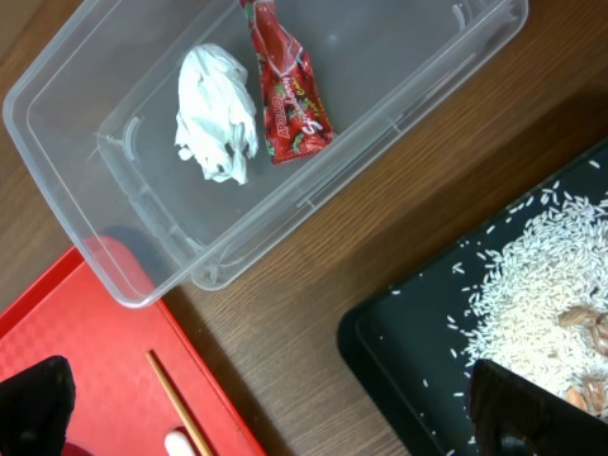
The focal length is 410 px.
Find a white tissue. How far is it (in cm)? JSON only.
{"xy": [215, 114], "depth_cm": 31.7}
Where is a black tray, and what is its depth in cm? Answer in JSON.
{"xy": [395, 337], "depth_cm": 30.6}
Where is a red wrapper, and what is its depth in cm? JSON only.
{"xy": [300, 133], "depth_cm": 30.2}
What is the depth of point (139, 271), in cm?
35.1
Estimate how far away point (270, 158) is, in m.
0.332
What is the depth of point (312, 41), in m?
0.323
